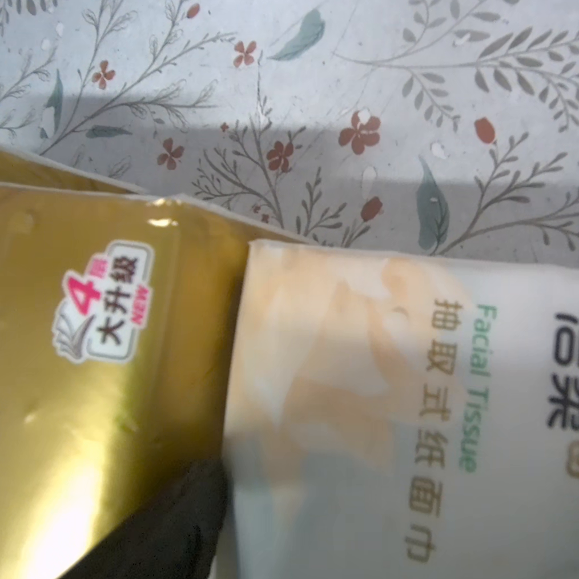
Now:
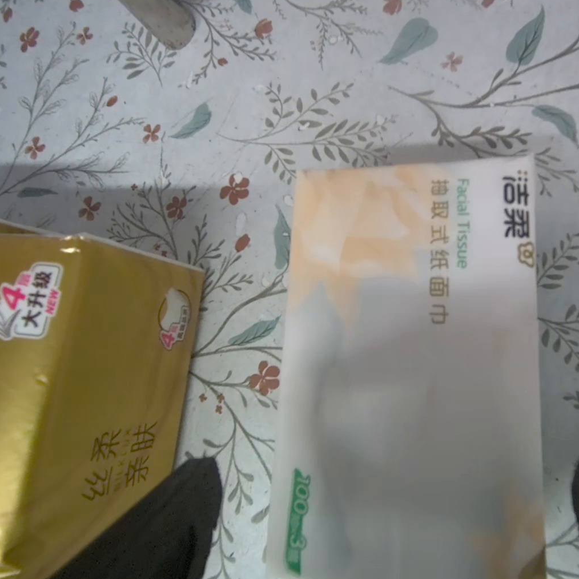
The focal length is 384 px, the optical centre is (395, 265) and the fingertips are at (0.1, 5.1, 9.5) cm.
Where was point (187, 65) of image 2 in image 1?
out of view
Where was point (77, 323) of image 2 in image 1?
[176, 338]
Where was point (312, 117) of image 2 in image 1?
[474, 25]
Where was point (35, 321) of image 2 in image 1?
[116, 336]
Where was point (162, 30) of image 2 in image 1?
out of view
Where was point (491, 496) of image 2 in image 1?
out of view
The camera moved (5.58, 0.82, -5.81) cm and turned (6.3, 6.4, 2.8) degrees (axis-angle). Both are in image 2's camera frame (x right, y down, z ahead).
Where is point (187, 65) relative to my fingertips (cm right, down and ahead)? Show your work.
Match in image 1: out of view, so can't triangulate
Depth ≈ 23.5 cm
Right of the camera ≈ -12.8 cm
Down from the camera ≈ -11.4 cm
From the fingertips = (right, down, depth) - fingertips = (-12.8, -11.4, 23.5) - (0.1, 5.1, 9.5) = (-12.9, -16.5, 14.0) cm
Would the fingertips close on that exact spot? no
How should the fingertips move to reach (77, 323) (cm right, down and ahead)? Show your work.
Match in image 1: (176, 338)
Lens distortion: small
With the camera's turn undone = (176, 338) rotated by (-6.3, -6.4, -2.8) degrees = (112, 403)
Disparity in y = 403 - 323 = 80 px
Pixels from centre = 403 - 265 = 138 px
Depth = (focal length * move down - pixels from centre * move ahead) / disparity = (384 * 0.82 - 138 * (-5.81)) / 80 = (314.88 - (-801.78)) / 80 = 1116.66 / 80 = 14.0 cm
Right of the camera = (x - centre x) * depth / focal length = (77 - 395) * 14.0 / 384 = -11.6 cm
Down from the camera = (y - centre y) * depth / focal length = (323 - 265) * 14.0 / 384 = 2.1 cm
From the fingertips = (right, down, depth) - fingertips = (-11.6, 2.1, 14.0) - (0.1, 5.1, 9.5) = (-11.7, -3.0, 4.5) cm
Would the fingertips close on that exact spot? no
